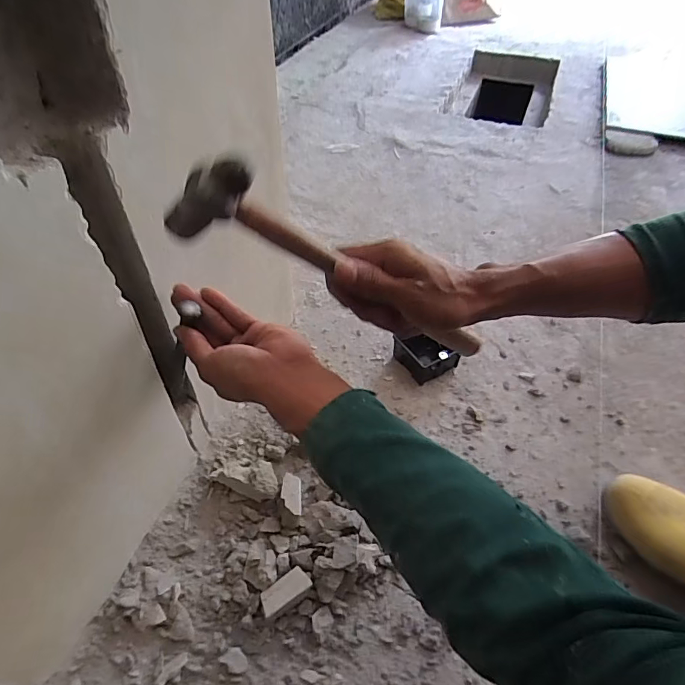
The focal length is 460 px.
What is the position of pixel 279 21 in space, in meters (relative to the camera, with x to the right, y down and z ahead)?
(-0.237, -1.207, 1.718)

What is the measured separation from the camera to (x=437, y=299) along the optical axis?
347 millimetres

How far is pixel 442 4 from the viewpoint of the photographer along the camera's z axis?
1844 millimetres

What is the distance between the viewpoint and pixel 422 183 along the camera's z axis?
1068mm

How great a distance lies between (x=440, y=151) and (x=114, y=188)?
1009 millimetres

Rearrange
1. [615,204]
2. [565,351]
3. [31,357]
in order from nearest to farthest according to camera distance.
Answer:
[31,357], [565,351], [615,204]

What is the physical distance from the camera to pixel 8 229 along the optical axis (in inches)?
10.58

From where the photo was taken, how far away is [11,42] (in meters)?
0.289

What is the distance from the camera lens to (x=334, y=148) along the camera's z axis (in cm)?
118.0

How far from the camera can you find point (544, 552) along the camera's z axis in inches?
10.34

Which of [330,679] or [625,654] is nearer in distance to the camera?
[625,654]

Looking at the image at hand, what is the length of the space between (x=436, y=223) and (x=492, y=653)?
0.830 m

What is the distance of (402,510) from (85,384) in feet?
0.892

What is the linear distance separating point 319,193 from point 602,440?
0.748 metres

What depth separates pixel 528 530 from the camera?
0.278 meters

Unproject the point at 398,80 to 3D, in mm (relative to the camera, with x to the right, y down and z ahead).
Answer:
(183, -861, 1502)

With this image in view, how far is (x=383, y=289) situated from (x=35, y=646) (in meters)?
0.432

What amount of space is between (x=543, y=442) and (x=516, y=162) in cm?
81.2

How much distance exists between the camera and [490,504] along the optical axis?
0.292 metres

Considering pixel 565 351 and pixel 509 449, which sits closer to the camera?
pixel 509 449

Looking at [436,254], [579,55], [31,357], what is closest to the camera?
[31,357]

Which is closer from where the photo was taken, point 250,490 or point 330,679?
point 330,679

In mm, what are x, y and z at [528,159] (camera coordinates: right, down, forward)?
(471, -465, 1158)
